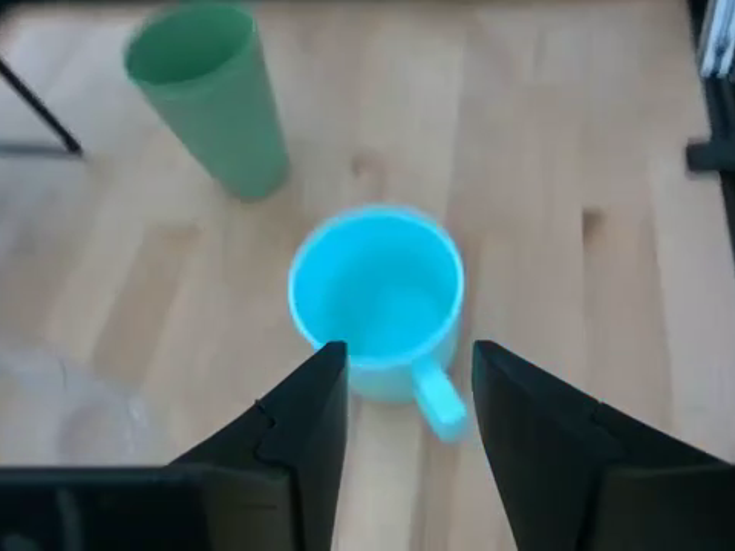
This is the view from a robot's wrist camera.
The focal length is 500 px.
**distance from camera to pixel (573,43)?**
Roughly 42.8 cm.

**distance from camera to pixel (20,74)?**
Roughly 51.4 cm.

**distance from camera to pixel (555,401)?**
Roughly 7.5 cm.

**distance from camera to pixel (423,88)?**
Roughly 42.6 cm.

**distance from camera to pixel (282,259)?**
Roughly 36.3 cm.

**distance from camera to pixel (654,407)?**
Roughly 28.2 cm.

